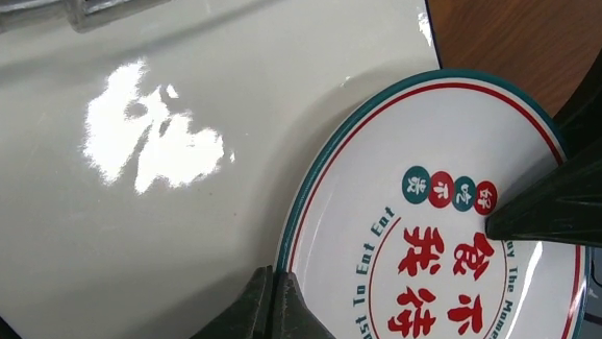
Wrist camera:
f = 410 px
Q: With respect to the gripper, is the square plate at 167,167 located on the left or on the right?
A: left
Q: Depth estimate for the square plate at 167,167, please. A rough figure will do.
A: about 5 in
